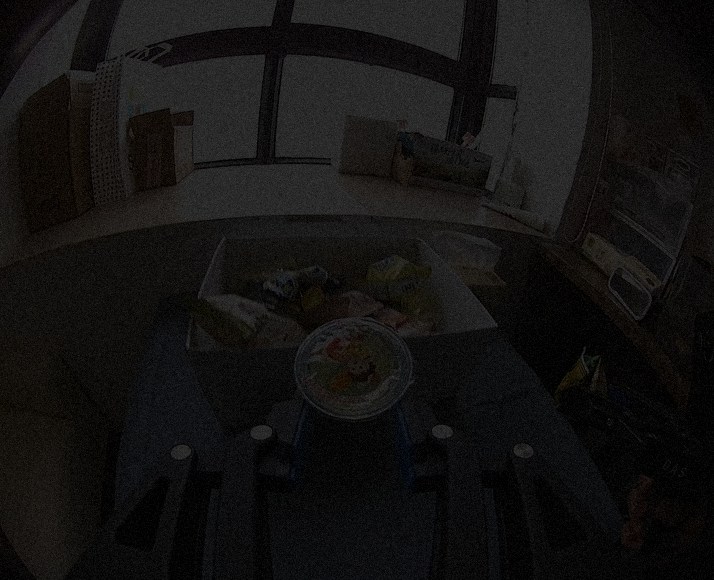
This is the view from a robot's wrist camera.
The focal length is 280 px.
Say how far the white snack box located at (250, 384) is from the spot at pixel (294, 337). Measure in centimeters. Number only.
7
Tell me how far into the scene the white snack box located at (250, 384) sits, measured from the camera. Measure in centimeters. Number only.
22
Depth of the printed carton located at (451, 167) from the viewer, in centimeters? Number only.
72
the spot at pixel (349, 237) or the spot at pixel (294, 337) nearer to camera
spot at pixel (294, 337)
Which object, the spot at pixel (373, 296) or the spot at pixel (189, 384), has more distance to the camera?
spot at pixel (373, 296)
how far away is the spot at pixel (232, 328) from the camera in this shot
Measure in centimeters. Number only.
18
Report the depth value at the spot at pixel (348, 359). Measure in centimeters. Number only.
11
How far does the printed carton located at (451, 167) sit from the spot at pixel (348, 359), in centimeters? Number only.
82
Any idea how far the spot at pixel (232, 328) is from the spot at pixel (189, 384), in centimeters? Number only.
17
